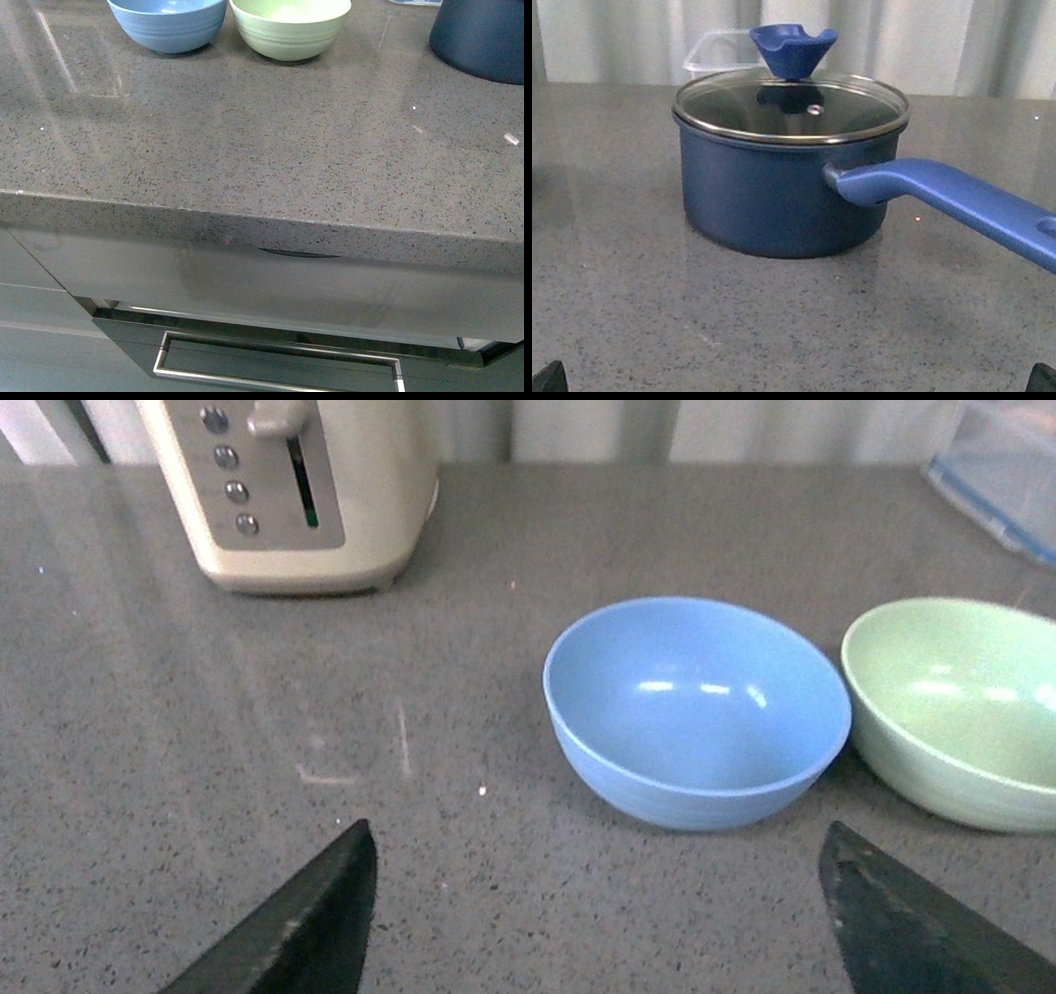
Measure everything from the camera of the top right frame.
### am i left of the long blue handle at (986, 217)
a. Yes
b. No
a

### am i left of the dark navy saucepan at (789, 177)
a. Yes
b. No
a

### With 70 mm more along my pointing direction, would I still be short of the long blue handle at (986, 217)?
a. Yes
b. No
a

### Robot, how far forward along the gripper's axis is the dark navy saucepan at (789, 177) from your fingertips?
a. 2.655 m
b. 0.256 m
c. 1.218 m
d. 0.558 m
b

